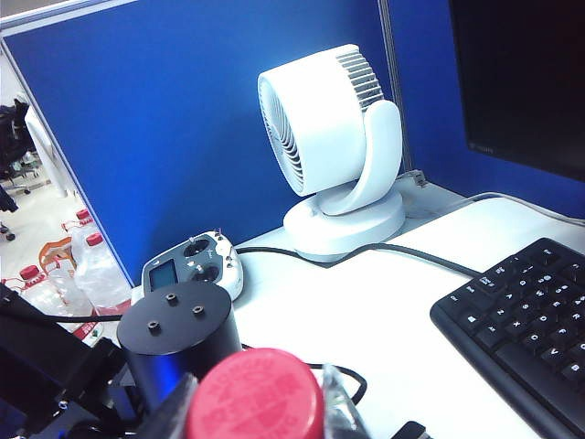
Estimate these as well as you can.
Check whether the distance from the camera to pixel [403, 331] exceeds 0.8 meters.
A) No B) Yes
A)
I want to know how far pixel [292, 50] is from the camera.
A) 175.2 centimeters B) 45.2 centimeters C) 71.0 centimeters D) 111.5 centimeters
C)
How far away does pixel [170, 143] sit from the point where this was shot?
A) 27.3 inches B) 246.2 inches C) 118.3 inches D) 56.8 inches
A)
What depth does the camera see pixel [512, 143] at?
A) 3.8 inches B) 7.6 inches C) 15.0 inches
C)
